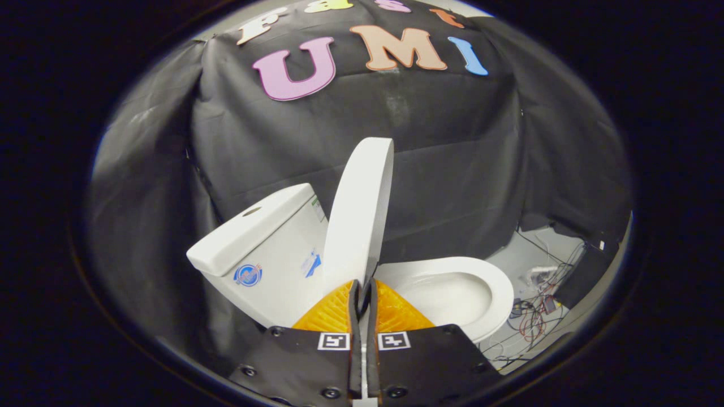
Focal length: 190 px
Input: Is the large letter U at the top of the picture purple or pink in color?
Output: Yes, it is.
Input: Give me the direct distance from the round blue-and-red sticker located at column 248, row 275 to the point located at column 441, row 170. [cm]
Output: around 71.6 centimeters
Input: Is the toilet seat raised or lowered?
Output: Raised.
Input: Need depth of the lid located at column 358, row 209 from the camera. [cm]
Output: around 13.4 centimeters
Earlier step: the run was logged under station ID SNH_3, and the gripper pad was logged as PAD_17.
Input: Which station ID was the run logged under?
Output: SNH_3
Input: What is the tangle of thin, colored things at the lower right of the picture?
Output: It is a tangle of wires or cables.
